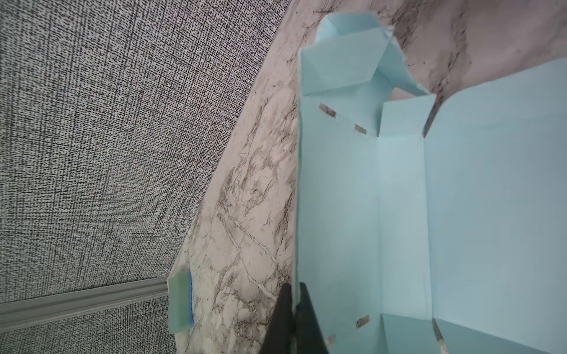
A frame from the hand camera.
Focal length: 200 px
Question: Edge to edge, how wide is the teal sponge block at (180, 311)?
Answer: about 2.2 inches

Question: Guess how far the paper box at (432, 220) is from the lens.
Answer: about 6.1 inches

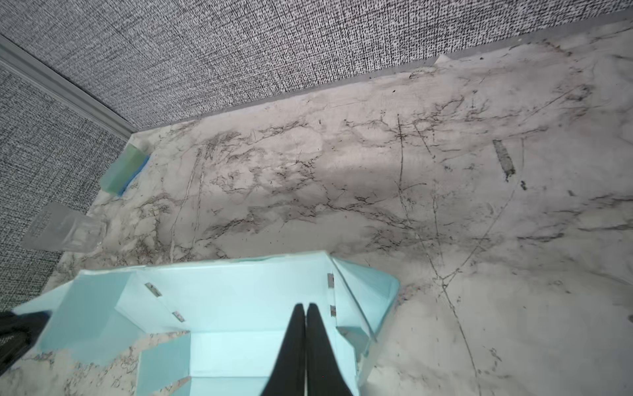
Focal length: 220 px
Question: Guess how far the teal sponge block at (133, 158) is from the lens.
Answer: about 19.9 inches

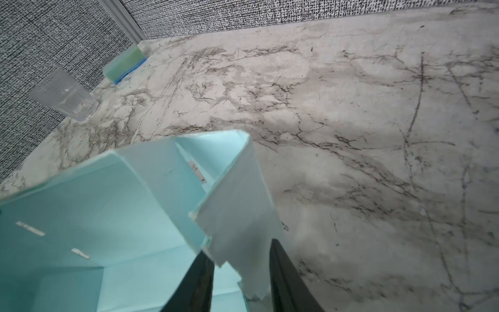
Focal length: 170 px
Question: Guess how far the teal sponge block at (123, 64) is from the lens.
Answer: about 17.9 inches

